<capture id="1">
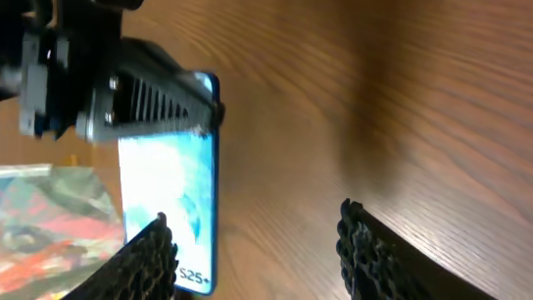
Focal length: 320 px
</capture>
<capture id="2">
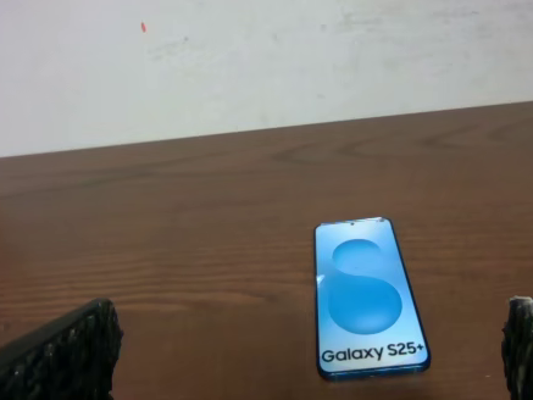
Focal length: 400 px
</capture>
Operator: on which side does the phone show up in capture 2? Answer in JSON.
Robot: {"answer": "right"}
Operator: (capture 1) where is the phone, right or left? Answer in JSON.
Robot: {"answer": "left"}
